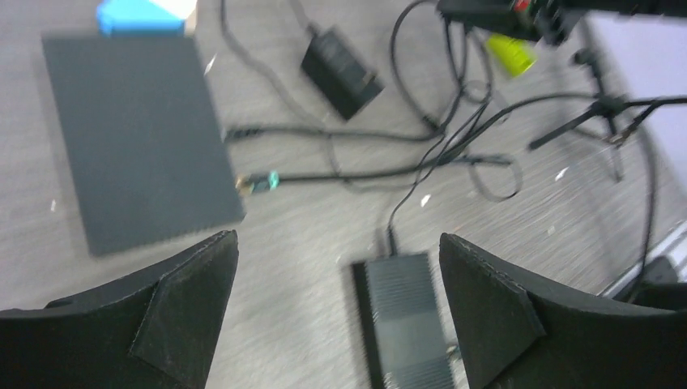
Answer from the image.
Edge to edge, the power adapter at (347, 81) spans 45mm.
Of the larger dark grey box at (149, 158) and the power adapter at (347, 81), the one nearer the lens is the larger dark grey box.
The span of the power adapter at (347, 81) along its longest direction is 74mm.
The distance between the lens and the black ribbed plastic switch box at (408, 365) is 277mm.
From the black ribbed plastic switch box at (408, 365) to the power adapter at (347, 81) it is 242mm.
